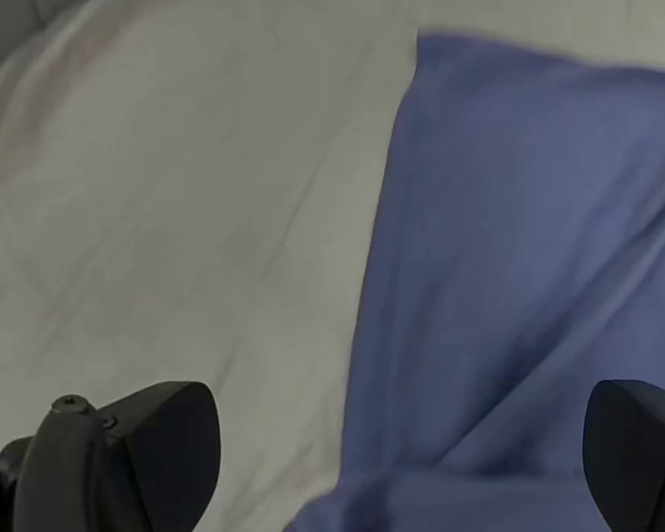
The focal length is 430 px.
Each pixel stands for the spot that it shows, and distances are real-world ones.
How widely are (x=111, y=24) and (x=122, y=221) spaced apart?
1.227ft

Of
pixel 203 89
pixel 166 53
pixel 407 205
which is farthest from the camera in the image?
pixel 166 53

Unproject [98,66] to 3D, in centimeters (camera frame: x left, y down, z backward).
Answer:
(28.1, -21.4, -42.3)

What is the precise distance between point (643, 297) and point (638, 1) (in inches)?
21.87

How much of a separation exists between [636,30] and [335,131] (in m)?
0.448

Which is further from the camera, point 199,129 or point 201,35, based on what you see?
point 201,35

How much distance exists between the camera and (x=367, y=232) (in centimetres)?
27.5

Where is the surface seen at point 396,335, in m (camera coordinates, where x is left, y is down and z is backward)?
(-0.034, 0.039, -0.235)

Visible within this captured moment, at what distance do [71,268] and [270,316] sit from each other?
0.154m

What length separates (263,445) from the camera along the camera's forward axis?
0.689 ft

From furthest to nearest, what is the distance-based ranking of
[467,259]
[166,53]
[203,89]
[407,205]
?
[166,53], [203,89], [407,205], [467,259]

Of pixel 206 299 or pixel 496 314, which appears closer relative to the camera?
pixel 496 314

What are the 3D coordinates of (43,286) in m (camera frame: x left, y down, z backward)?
(0.206, 0.023, -0.270)

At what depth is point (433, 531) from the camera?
0.568 ft

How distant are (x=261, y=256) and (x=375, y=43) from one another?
0.870 feet

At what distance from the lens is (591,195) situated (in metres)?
0.273

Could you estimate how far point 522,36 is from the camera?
395mm

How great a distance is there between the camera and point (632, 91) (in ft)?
1.066

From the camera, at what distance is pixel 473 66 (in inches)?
13.91

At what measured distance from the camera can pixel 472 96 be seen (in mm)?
339

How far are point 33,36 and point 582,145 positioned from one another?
750 millimetres

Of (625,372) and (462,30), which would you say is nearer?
(625,372)

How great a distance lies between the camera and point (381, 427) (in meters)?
0.210
